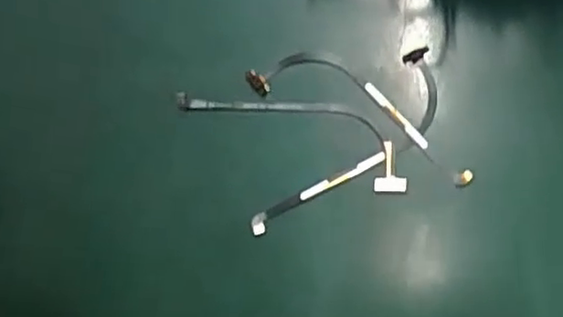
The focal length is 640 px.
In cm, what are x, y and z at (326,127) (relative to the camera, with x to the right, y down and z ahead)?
(1.8, -1.1, 23.0)

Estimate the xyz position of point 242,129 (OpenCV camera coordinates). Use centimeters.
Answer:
(-1.2, -1.1, 23.8)

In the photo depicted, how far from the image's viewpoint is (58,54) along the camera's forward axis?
0.289 meters

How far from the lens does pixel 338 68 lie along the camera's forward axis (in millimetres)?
233

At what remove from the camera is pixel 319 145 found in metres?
0.230

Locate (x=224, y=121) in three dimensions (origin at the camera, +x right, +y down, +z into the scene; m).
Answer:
(-0.018, -0.014, 0.239)

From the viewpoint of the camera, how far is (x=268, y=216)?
0.227 metres

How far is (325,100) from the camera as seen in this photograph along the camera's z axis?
23.1 centimetres

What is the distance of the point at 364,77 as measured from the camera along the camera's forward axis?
0.752 feet

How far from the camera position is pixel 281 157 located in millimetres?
233

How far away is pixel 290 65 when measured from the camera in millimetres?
237

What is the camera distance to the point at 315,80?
23.4cm
